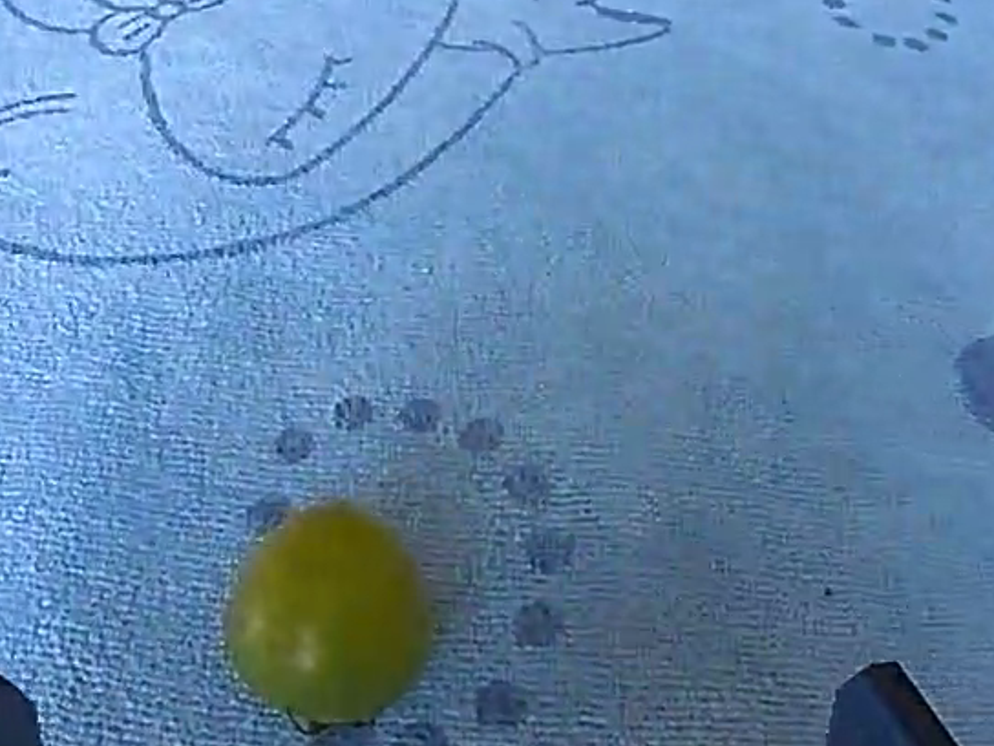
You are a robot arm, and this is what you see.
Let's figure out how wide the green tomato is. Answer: about 2.8 cm
